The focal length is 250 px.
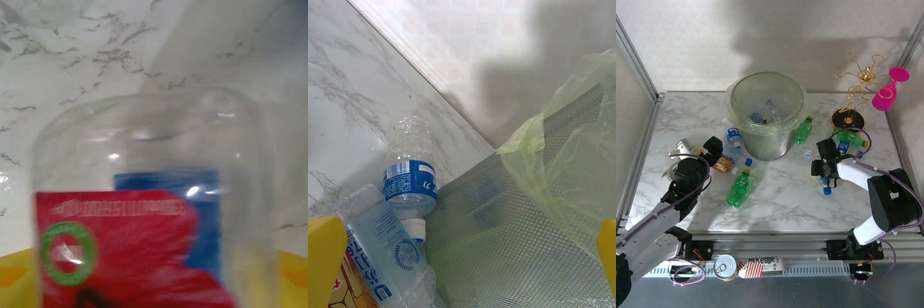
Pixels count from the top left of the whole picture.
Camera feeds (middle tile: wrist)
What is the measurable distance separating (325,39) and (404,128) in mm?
188

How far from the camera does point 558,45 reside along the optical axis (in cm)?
46.6

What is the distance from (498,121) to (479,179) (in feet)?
1.085

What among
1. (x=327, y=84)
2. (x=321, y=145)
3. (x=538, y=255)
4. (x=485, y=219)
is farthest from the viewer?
(x=327, y=84)

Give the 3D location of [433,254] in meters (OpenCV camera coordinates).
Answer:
(-0.033, 0.117, 0.293)

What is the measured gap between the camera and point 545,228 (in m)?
0.208

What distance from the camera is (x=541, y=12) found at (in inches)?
17.02

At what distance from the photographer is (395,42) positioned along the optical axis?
0.502 meters

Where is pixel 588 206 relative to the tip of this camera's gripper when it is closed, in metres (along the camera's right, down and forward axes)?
(0.086, 0.008, 0.079)

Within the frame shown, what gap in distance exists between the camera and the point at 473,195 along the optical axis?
28.6 centimetres

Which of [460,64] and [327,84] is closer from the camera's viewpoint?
[327,84]

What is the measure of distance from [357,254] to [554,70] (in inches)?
18.53

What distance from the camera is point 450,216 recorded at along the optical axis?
29.7 centimetres

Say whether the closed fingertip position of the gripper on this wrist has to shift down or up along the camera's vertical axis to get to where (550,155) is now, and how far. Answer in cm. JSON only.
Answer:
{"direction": "up", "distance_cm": 2.8}

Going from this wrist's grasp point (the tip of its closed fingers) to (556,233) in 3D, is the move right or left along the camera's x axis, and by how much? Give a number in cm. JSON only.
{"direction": "right", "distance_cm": 7.3}

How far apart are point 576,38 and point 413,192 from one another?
1.338ft

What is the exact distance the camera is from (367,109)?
1.205 ft

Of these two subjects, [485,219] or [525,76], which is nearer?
[485,219]

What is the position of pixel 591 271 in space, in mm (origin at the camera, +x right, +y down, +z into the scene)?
(100, 91, 190)

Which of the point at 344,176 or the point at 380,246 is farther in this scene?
the point at 344,176

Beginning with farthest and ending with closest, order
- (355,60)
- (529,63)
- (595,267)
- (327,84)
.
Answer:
(529,63) > (355,60) > (327,84) > (595,267)

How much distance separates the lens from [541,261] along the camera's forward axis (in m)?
0.214

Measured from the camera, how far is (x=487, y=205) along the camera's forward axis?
0.860 feet

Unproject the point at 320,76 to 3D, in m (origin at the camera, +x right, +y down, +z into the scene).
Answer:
(-0.186, -0.102, 0.331)

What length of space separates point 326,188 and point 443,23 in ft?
1.189

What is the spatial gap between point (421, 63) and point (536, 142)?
370mm

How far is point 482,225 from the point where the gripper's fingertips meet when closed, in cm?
16.9
